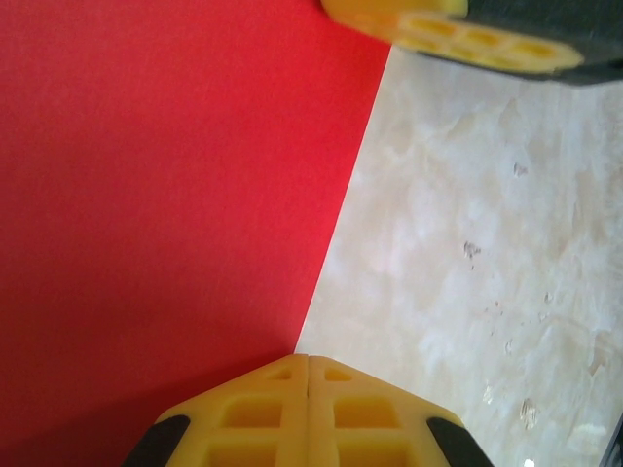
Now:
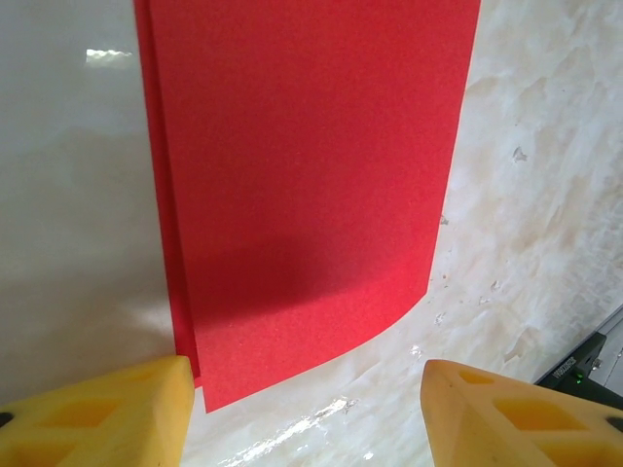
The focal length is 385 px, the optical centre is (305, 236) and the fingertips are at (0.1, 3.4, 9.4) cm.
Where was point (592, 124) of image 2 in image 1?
[571, 123]
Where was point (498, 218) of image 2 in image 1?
[525, 232]
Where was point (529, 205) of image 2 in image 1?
[546, 212]
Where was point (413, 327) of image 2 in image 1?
[486, 364]
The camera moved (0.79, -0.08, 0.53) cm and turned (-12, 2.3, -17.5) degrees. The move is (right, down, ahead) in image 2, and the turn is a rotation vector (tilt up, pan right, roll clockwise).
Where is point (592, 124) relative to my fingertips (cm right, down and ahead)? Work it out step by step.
Same point in image 1: (571, 123)
Lens distortion: small
Without the rotation = (571, 123) rotated by (12, -2.3, 17.5) degrees = (599, 124)
Parallax in x = 599 - 592 = 7 px, too small to triangulate
Estimated depth ≈ 19.6 cm
Right of the camera ≈ 14.9 cm
Down from the camera ≈ -5.8 cm
Offset = (right, down, depth) - fingertips = (14.9, -5.8, 19.6) - (0.1, 3.4, 9.4) = (14.8, -9.2, 10.2) cm
Between the fingers? no
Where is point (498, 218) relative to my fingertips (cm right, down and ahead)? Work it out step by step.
Same point in image 1: (525, 232)
Lens distortion: small
Without the rotation = (525, 232) rotated by (12, -2.3, 17.5) degrees = (510, 216)
Parallax in x = 510 - 498 = 12 px
Pixels from centre = 510 - 305 = 205 px
Depth = (focal length * move right - pixels from centre * move ahead) / parallax = (385 * 0.79 - 205 * 0.53) / 12 = (304.15 - 108.65) / 12 = 195.5 / 12 = 16.3 cm
Right of the camera = (x - centre x) * depth / focal length = (498 - 305) * 16.3 / 385 = 8.2 cm
Down from the camera = (y - centre y) * depth / focal length = (218 - 236) * 16.3 / 385 = -0.8 cm
Offset = (right, down, depth) - fingertips = (8.2, -0.8, 16.3) - (0.1, 3.4, 9.4) = (8.1, -4.2, 6.9) cm
Between the fingers? no
